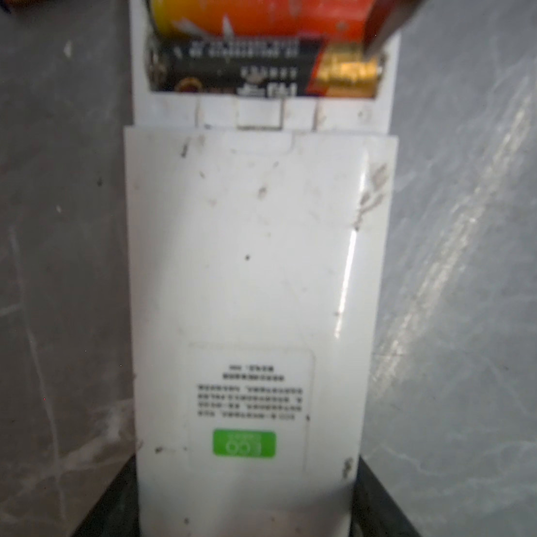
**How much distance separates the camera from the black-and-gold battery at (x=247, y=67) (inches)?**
2.5 in.

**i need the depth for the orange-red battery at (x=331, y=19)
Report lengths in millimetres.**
62 mm.

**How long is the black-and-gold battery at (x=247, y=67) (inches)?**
1.8 in.

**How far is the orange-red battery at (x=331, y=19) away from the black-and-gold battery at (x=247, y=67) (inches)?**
0.7 in.

